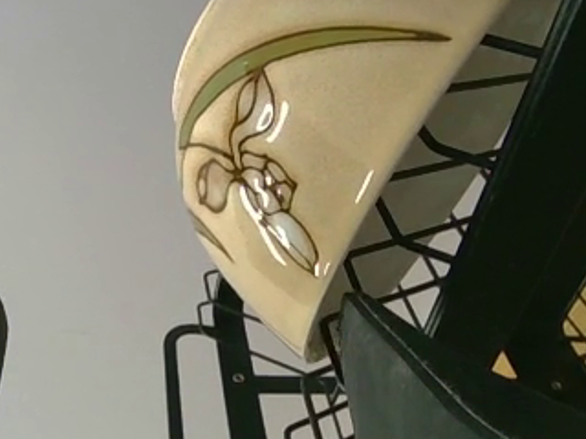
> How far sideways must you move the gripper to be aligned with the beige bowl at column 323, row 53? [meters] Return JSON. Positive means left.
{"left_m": -0.029}
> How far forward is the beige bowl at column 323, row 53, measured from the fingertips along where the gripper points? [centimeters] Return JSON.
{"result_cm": 2.5}
